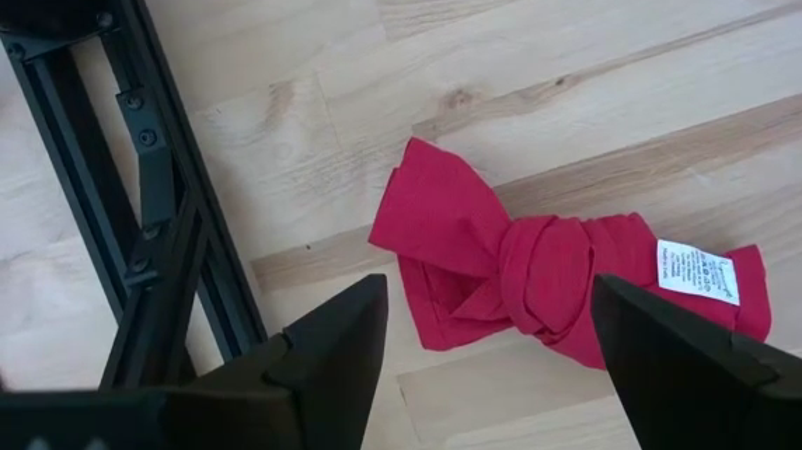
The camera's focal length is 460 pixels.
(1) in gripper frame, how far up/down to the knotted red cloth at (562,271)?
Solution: down by 4.3 cm
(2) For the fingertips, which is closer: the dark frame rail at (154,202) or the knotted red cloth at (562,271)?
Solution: knotted red cloth
